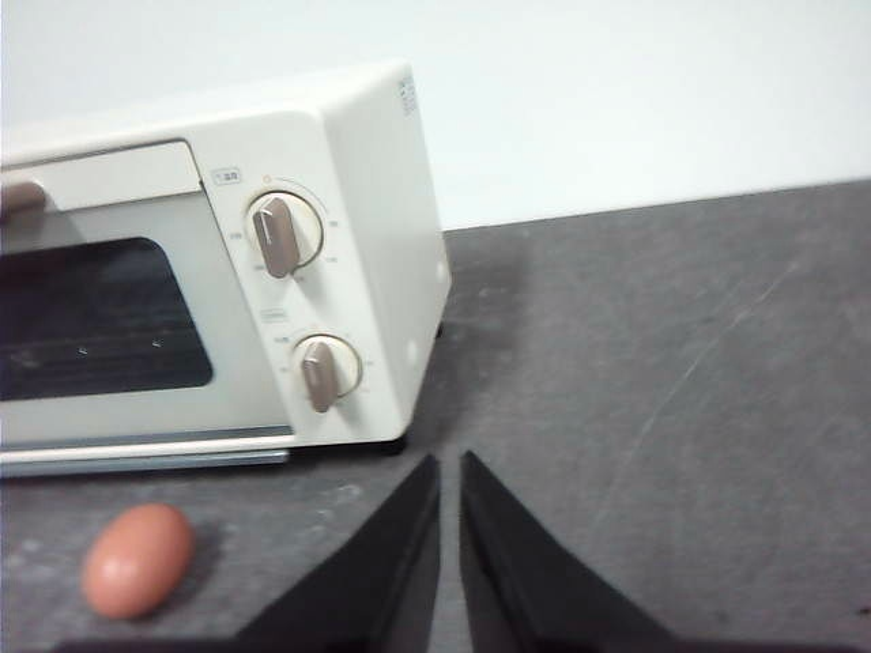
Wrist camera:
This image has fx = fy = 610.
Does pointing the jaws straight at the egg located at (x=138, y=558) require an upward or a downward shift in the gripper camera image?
down
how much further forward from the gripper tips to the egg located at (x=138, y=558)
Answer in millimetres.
123 mm
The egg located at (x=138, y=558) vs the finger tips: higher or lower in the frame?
lower
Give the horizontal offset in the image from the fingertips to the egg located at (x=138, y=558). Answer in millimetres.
left by 143 mm
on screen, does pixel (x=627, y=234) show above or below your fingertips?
above
